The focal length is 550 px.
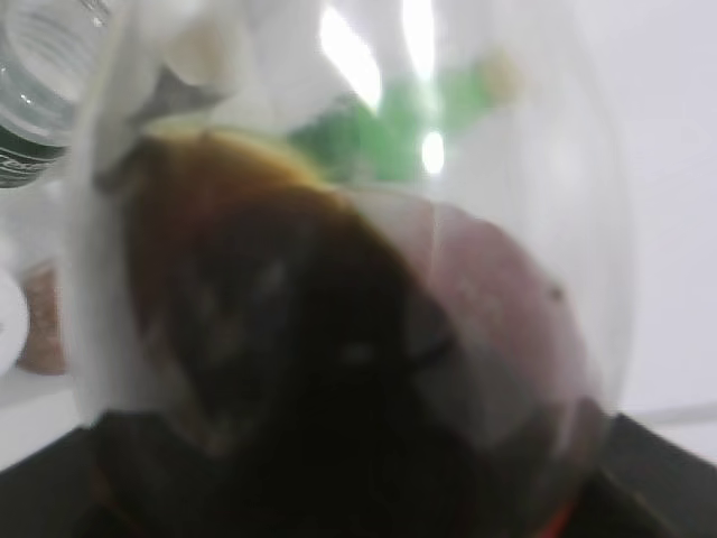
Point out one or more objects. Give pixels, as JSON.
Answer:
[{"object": "dark cola", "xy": [325, 391]}]

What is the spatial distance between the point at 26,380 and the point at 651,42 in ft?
1.393

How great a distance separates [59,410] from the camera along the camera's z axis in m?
0.284

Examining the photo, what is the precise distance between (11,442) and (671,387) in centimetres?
37.9

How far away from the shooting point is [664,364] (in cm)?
36.1

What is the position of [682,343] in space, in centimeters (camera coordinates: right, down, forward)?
(20.9, 6.2, 36.1)

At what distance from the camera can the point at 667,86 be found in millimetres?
369

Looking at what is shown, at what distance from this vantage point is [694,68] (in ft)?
1.203

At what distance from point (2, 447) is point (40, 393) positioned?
0.029 meters

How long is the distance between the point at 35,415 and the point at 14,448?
17 millimetres

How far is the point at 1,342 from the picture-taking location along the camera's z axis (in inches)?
9.09

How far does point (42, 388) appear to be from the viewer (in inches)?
10.96

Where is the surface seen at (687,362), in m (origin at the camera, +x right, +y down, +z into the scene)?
(0.211, 0.074, 0.359)

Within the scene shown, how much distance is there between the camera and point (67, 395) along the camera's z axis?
0.948 ft

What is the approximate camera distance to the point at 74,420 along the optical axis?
290 millimetres
